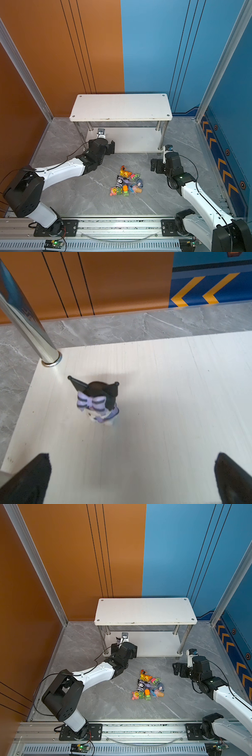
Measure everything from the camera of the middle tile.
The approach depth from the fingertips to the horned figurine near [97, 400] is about 6.5 cm.
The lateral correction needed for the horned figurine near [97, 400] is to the left.
